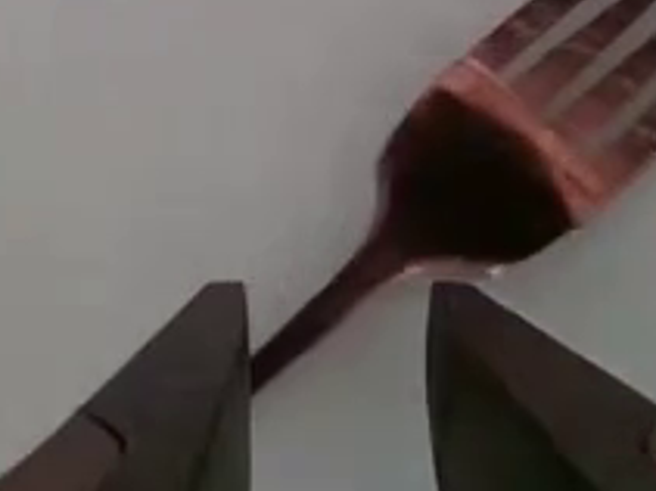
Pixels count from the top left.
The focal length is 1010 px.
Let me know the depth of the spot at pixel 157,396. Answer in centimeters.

~7.6 centimeters

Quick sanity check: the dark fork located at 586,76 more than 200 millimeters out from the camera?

No

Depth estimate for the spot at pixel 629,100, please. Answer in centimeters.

~13.9 centimeters

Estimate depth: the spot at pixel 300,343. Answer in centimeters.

~15.4 centimeters

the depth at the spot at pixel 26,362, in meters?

~0.161 meters

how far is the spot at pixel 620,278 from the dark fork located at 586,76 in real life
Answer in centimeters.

~3.0 centimeters

